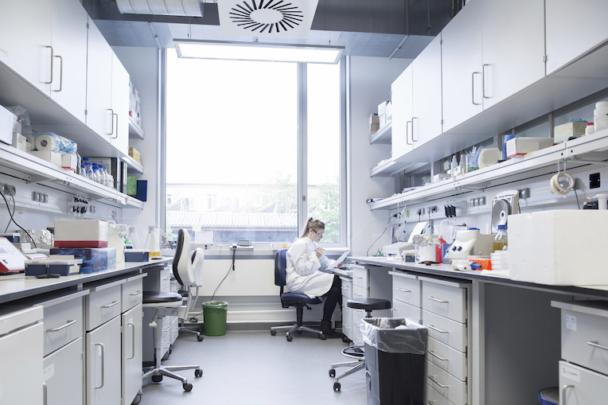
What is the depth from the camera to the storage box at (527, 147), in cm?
213.1
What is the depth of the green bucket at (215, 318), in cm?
415.2
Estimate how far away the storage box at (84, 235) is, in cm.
183.5
